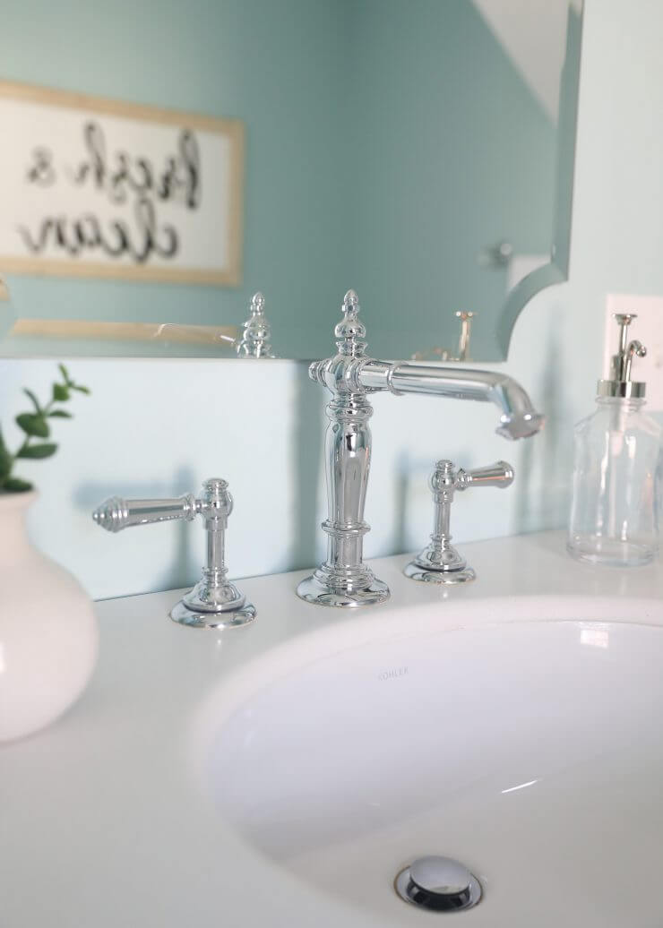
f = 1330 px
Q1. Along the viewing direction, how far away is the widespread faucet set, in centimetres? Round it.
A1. approximately 97 centimeters

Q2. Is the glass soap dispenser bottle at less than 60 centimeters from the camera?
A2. no

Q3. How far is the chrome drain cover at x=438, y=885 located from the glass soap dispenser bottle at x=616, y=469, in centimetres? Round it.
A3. approximately 44 centimeters

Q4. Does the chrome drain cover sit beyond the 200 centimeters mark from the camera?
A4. no

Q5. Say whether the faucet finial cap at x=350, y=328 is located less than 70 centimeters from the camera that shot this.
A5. no

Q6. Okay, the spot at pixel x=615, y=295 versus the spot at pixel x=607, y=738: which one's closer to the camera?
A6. the spot at pixel x=607, y=738

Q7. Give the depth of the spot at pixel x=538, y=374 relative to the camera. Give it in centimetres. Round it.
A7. approximately 118 centimeters

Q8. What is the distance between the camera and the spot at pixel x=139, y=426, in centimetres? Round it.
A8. approximately 95 centimeters

